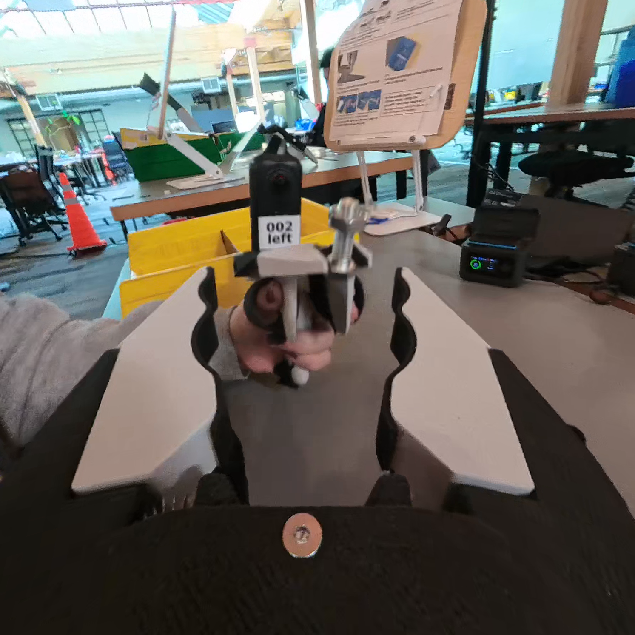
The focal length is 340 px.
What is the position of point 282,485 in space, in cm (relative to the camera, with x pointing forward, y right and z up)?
(24.6, -2.5, -11.6)

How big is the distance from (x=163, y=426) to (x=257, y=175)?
251 millimetres

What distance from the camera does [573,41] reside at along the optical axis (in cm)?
215.2

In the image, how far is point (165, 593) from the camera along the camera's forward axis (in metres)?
0.05

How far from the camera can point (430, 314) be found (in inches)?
4.11

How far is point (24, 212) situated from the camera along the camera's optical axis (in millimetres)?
3857

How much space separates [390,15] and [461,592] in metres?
0.84

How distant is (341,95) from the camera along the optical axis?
73.2 cm

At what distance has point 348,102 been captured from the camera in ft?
2.37

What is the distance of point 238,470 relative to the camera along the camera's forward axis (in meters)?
0.26

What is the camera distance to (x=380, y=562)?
0.05 meters

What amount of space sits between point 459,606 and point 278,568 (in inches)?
0.93

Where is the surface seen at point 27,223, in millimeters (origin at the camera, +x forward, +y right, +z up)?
(3937, -3500, 1152)

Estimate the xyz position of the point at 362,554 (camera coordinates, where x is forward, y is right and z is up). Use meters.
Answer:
(0.050, 0.006, -0.033)

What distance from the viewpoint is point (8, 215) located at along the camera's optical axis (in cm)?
465.5

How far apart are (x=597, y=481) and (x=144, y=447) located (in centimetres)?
8.3
